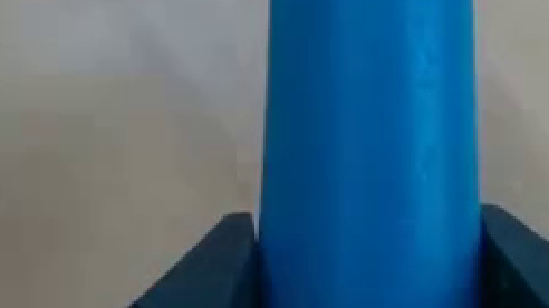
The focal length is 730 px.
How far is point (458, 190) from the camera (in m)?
0.097
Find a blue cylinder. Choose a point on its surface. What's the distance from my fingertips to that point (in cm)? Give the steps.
Where the fingertips would meet: at (357, 242), depth ~ 10.9 cm
Blue cylinder: at (369, 231), depth ~ 9.2 cm
Forward = object depth - fingertip depth = 9.2 - 10.9 = -1.7 cm
Right of the fingertips ~ 0.0 cm
Down from the fingertips ~ -0.4 cm
Total distance = sqrt(forward**2 + right**2 + down**2) = sqrt((-1.7)**2 + 0.0**2 + (-0.4)**2) = 1.7 cm
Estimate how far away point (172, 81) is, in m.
0.185
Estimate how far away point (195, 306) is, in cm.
7.5
